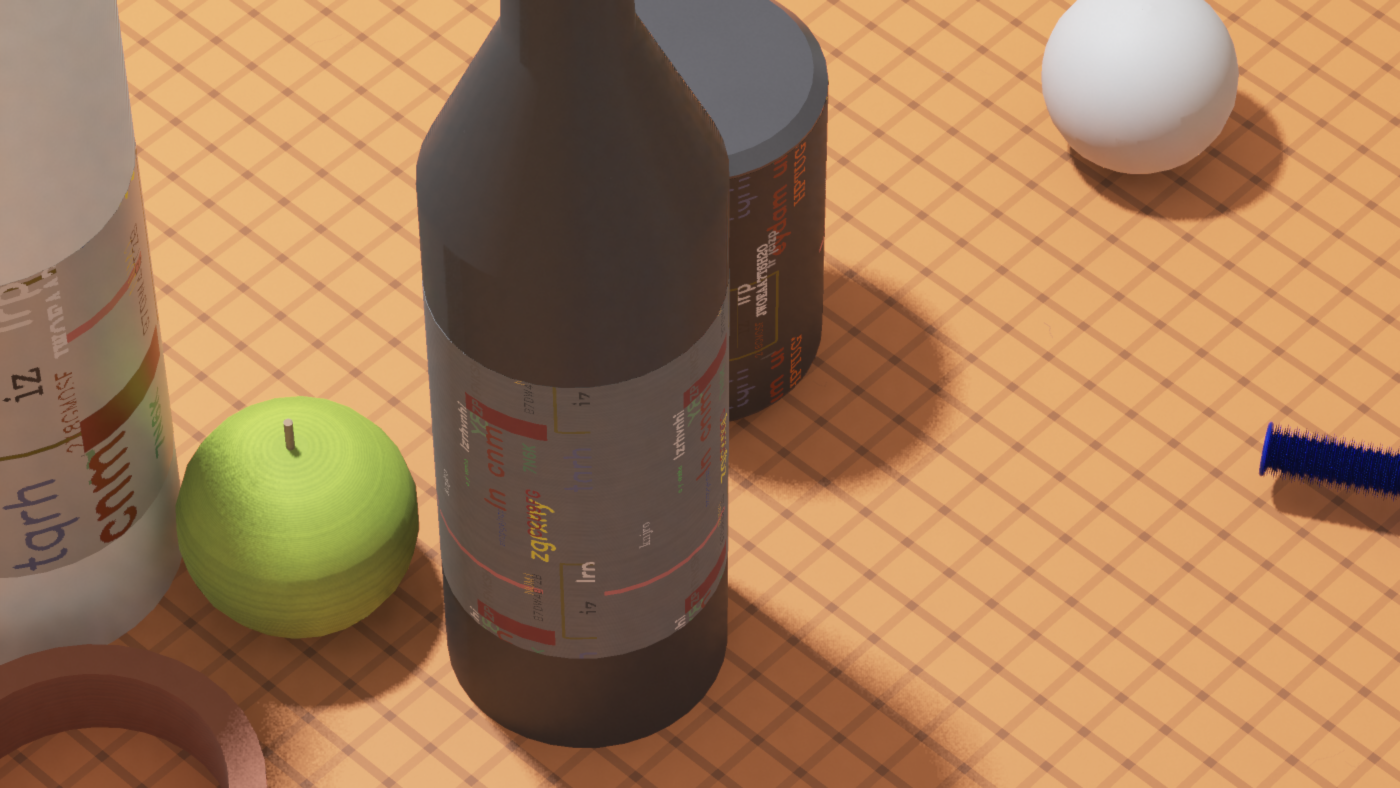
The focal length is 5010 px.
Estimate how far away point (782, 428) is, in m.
1.400
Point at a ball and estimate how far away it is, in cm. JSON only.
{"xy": [1140, 81], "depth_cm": 141.8}
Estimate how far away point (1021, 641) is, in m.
1.352
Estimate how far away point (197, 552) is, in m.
1.323
